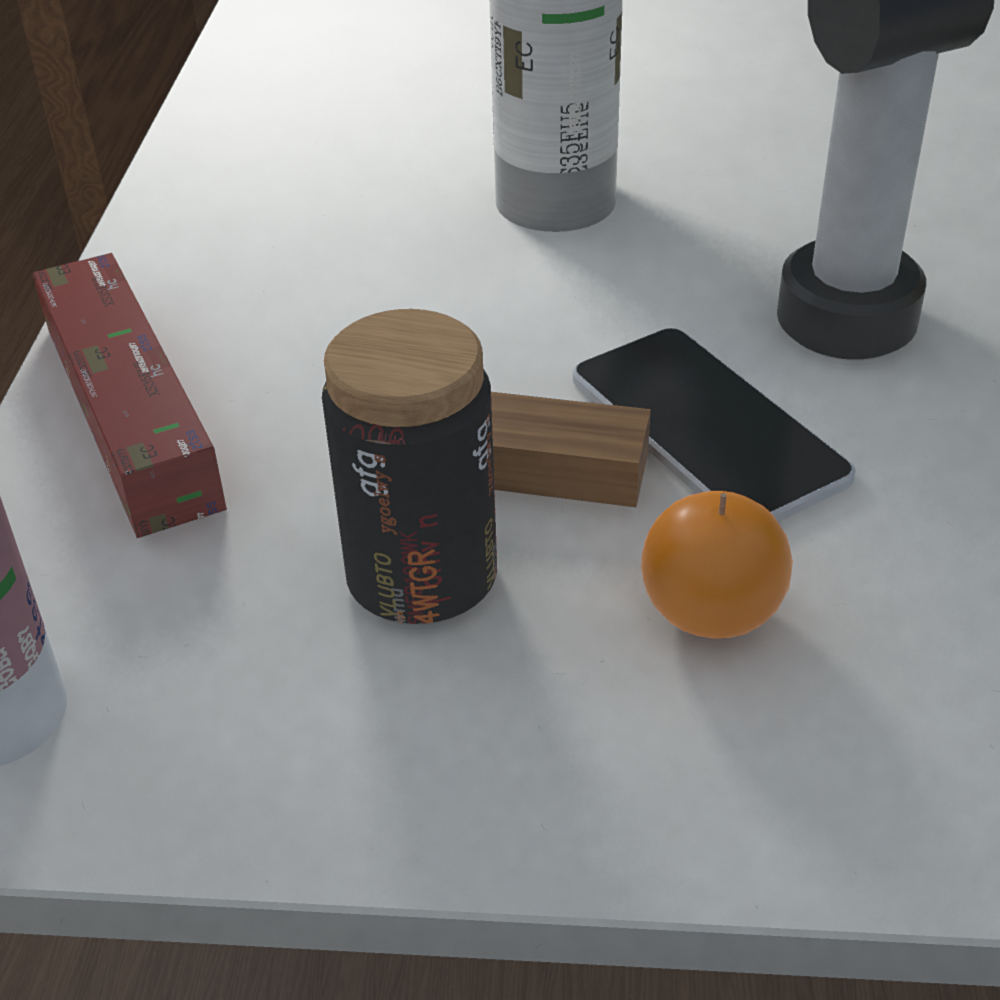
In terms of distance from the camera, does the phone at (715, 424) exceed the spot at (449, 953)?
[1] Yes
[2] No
1
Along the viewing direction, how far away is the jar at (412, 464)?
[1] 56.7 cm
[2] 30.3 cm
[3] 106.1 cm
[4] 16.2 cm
1
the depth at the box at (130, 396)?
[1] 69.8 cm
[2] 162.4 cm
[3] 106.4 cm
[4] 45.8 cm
1
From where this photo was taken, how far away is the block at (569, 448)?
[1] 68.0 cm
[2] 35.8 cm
1
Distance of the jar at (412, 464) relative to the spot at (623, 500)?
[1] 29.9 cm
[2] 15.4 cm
2
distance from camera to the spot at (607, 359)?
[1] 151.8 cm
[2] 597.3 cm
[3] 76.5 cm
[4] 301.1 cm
3
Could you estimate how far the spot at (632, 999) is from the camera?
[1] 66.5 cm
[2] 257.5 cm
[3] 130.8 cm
3
